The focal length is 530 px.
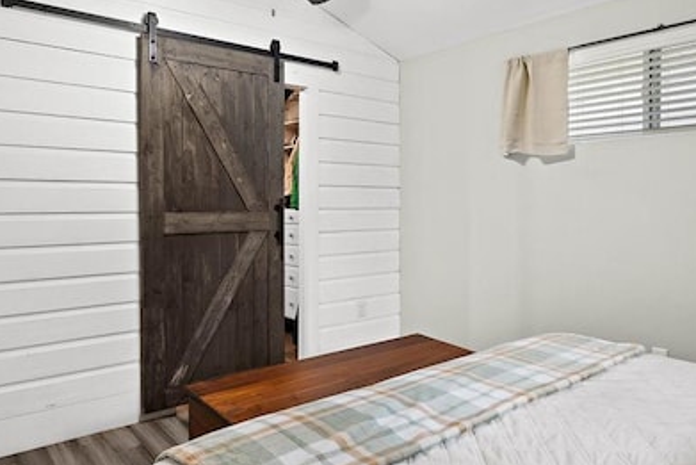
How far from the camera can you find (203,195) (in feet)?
10.8

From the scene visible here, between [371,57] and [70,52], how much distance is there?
2.13 m

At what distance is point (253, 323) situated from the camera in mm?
3527

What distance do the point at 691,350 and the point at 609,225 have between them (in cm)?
76

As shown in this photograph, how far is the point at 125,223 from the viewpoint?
3.02m

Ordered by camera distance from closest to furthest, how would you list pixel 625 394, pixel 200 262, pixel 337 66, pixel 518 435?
pixel 518 435
pixel 625 394
pixel 200 262
pixel 337 66

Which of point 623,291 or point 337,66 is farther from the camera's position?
point 337,66

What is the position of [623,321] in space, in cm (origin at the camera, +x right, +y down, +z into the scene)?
(155, 50, 288)

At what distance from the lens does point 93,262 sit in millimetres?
2926

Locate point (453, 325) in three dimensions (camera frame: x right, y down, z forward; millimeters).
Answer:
(793, 691, 3916)

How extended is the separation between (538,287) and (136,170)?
8.28 feet

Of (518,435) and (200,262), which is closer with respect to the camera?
(518,435)

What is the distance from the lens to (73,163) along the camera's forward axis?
2.86m

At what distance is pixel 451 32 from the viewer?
3.71m

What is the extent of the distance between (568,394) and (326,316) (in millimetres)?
2427

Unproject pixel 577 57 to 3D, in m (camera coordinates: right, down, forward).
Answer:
(1.38, -1.05, 3.10)

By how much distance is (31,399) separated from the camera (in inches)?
109

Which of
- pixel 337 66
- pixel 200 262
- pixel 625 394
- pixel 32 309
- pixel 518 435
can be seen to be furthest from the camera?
pixel 337 66

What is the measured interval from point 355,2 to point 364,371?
8.55ft

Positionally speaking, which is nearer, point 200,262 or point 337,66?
point 200,262

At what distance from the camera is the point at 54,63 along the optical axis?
9.16ft

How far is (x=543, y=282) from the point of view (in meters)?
3.28

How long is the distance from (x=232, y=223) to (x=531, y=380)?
2.20 meters
